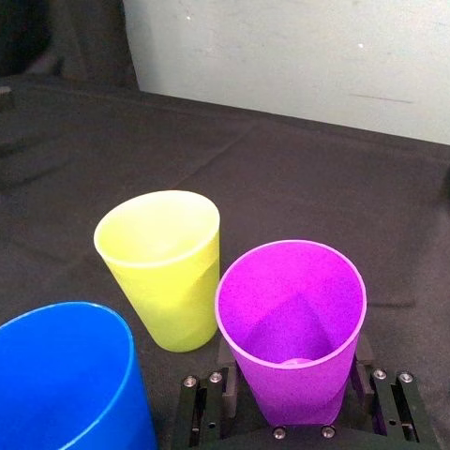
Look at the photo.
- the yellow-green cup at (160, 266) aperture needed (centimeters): 5
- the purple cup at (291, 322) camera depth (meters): 0.18
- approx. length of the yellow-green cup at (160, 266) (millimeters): 91
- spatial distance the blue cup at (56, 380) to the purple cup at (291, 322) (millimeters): 112
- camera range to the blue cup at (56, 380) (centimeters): 17
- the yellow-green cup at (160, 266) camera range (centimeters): 17
